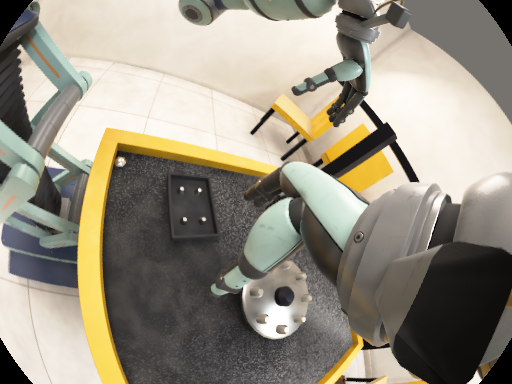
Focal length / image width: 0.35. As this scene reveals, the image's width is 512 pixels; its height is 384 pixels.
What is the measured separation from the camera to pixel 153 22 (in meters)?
0.882

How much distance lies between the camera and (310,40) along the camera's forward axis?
138.9 cm

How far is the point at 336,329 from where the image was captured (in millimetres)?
417

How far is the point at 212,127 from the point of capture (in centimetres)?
147.7

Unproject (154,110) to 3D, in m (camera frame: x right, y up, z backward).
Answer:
(-0.810, 0.650, -1.153)

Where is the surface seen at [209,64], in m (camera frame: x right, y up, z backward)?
(-0.493, 1.352, -1.500)

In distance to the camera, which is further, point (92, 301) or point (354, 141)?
point (354, 141)

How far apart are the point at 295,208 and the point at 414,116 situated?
7.292 feet

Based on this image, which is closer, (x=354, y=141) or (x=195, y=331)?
(x=195, y=331)

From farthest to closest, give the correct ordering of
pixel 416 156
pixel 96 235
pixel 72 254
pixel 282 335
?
pixel 416 156, pixel 72 254, pixel 282 335, pixel 96 235

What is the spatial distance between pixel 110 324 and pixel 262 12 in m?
0.532

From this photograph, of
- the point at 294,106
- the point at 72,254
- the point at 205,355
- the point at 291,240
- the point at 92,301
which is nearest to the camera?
the point at 291,240

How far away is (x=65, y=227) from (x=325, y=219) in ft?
1.781

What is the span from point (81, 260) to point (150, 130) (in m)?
1.158

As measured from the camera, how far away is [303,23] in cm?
119.5

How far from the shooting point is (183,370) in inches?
6.82

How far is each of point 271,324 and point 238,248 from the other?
18.1 cm

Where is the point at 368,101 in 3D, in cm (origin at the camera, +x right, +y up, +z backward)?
(140.6, 113.1, -170.6)

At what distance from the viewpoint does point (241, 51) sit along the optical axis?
1.441m

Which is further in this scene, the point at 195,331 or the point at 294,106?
the point at 294,106

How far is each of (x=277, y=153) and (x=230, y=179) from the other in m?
1.558

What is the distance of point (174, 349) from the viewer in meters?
0.191

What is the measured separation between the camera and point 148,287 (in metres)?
0.227
